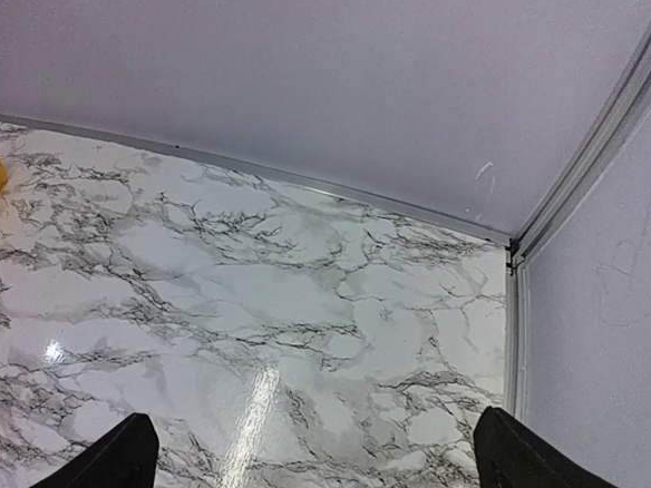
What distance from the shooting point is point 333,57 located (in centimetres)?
39.0

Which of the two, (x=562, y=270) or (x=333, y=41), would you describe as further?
(x=562, y=270)

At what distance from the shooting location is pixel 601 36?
0.28 metres

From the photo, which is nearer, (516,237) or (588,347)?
(588,347)

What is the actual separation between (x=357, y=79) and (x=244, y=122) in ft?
0.55

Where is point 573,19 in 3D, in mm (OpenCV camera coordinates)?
(244, -219, 278)

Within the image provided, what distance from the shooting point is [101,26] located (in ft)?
1.32

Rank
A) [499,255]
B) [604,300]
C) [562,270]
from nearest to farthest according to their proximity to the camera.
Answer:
1. [604,300]
2. [562,270]
3. [499,255]

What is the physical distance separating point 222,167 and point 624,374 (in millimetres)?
533

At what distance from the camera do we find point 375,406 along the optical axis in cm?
34.9

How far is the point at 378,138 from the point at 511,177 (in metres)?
0.18

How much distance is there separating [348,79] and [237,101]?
15.1 centimetres

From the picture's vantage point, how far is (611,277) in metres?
0.31

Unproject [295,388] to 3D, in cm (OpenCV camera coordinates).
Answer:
(-2.8, 13.9, 35.1)

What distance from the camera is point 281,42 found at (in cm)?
39.0

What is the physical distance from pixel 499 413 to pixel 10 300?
50.4 centimetres

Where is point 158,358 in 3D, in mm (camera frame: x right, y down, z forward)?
(-167, 115, 350)

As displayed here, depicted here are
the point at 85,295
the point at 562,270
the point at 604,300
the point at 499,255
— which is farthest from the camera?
the point at 499,255

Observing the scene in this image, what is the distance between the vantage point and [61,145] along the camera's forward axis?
517 mm

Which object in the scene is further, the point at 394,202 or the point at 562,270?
the point at 394,202

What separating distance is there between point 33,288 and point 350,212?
1.356ft

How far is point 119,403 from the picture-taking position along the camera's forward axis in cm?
31.4

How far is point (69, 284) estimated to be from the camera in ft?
1.25
